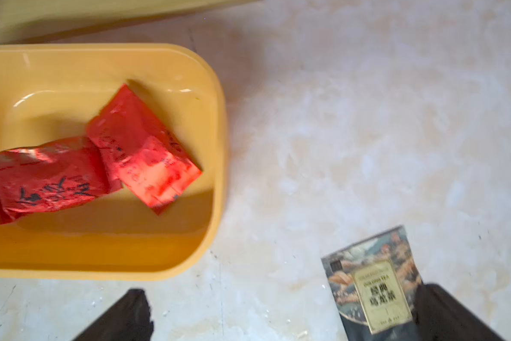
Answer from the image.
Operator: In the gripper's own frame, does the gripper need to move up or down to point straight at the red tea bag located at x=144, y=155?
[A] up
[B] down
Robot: [B] down
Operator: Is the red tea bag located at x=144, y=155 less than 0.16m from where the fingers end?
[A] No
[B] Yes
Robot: [A] No
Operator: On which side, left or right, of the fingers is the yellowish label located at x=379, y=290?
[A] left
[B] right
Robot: [B] right
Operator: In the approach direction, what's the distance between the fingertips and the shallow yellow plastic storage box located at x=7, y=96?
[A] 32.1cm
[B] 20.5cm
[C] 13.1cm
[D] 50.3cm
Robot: [B] 20.5cm
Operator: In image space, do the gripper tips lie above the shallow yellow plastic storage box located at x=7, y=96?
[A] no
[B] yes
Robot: [A] no
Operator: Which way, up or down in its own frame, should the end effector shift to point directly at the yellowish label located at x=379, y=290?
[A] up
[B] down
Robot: [B] down
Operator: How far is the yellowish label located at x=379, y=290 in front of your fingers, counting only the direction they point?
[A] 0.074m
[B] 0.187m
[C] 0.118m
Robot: [C] 0.118m
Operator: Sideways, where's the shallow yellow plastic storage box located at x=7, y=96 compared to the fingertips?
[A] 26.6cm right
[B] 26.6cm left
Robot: [B] 26.6cm left
